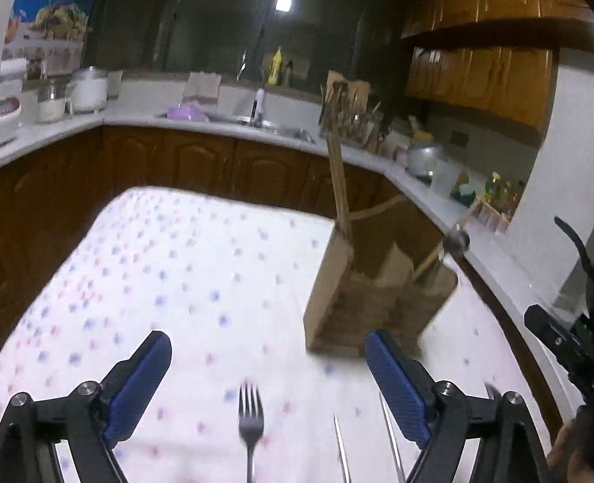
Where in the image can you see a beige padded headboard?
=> Not in frame
Work out how far the point at x=421, y=139 is from the camera's viewpoint.
=> 60.2 inches
How far off is the wooden handle at x=428, y=263 from whoever took this picture?
=> 12.2 inches
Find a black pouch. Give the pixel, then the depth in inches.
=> Can't see any black pouch
Do you have the table in sight? True or false?
=> True
From the point at x=270, y=258, how far is the point at x=365, y=64?
=> 71.0 inches
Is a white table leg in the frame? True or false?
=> False
